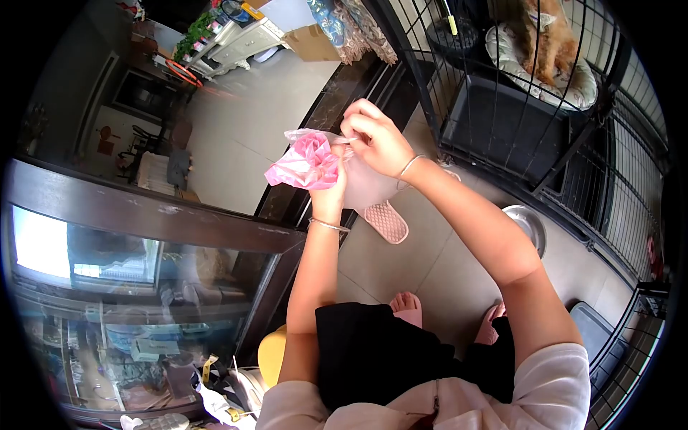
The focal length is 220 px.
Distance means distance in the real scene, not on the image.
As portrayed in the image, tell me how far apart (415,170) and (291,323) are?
29.5 centimetres

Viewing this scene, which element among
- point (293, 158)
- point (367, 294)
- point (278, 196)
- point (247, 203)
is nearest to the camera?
point (293, 158)

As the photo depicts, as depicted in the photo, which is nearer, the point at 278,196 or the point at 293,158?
the point at 293,158

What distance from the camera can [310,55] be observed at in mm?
910

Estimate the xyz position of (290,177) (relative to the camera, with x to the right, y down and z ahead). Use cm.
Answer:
(-7.3, -6.1, 29.6)

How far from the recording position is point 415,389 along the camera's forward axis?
21.9 cm

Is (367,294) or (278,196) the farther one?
(278,196)

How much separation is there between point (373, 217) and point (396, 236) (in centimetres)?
9.4

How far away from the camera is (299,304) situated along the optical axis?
1.050 ft

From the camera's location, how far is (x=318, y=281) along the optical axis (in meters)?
0.315

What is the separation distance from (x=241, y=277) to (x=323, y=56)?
3.891ft

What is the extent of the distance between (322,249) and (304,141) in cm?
15.4

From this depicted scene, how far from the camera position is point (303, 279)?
0.322m

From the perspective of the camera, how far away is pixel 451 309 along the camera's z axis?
1.808ft

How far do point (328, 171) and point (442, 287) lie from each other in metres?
0.508

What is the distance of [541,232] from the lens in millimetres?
408

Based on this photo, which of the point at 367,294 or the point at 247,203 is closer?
the point at 367,294

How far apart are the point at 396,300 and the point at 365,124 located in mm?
508

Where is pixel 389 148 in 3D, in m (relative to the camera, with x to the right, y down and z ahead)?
(0.058, -0.091, 0.262)

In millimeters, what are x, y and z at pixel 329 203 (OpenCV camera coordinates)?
(-18, -24, 298)

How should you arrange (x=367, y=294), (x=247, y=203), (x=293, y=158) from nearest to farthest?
(x=293, y=158)
(x=367, y=294)
(x=247, y=203)

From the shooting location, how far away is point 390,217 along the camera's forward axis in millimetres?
668

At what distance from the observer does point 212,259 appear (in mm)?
851
